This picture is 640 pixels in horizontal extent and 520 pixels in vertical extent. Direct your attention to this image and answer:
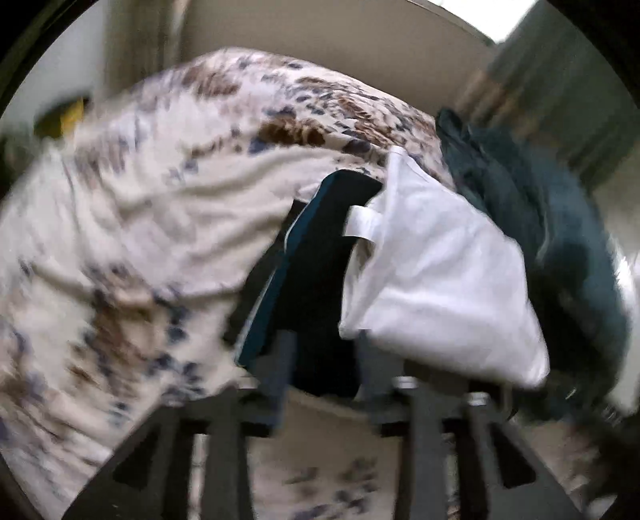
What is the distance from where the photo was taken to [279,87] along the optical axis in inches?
23.27

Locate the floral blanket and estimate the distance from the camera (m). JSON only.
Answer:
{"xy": [160, 224], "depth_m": 0.295}

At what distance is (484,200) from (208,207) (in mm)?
582

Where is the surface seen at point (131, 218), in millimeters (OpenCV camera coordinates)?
(-283, -79, 282)

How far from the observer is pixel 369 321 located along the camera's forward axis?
6.69 inches

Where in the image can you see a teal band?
(273, 301)

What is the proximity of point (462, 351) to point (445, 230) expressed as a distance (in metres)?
0.114

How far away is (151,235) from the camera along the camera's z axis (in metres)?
0.284

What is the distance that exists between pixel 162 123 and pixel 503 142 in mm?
981

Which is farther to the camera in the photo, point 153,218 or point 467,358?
point 153,218

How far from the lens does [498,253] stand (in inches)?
8.88

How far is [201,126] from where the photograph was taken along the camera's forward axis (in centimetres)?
41.8

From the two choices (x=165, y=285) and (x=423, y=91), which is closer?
(x=165, y=285)

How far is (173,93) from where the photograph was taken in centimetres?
46.2

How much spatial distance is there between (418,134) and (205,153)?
2.195ft

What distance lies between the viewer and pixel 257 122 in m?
0.468

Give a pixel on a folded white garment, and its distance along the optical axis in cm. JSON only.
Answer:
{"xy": [435, 288], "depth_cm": 18.7}

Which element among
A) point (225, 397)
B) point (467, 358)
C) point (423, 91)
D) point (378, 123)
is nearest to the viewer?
point (225, 397)

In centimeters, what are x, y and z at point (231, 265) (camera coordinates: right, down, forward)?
(-11.4, -0.8, 30.4)

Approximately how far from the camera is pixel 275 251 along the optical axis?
31.9 centimetres
